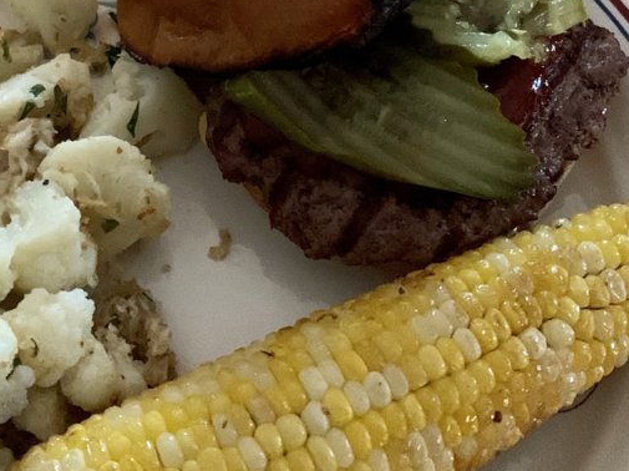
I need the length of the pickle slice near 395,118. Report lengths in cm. 8.1
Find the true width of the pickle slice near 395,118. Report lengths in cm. 3.3
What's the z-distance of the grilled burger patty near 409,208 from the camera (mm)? 375
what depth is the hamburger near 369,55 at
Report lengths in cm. 39.3
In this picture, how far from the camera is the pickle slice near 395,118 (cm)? 38.0
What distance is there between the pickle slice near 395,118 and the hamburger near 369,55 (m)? 0.021
